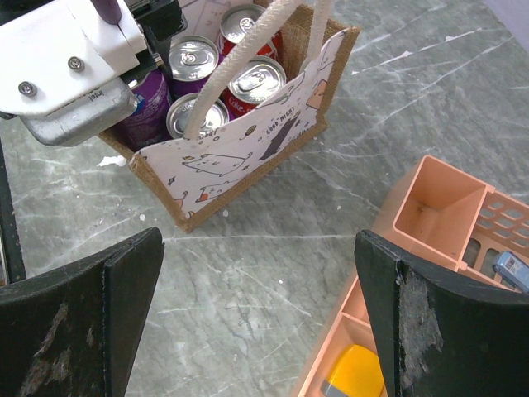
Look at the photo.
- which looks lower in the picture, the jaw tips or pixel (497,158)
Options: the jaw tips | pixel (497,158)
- the jaw tips
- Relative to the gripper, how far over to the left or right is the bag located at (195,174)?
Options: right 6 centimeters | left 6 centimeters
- left 6 centimeters
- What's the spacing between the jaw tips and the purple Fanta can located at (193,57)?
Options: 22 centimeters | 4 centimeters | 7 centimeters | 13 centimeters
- 22 centimeters
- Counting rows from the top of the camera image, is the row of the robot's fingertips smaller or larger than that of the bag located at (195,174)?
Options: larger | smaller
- larger
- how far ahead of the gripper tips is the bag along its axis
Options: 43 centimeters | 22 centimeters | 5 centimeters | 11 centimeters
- 11 centimeters
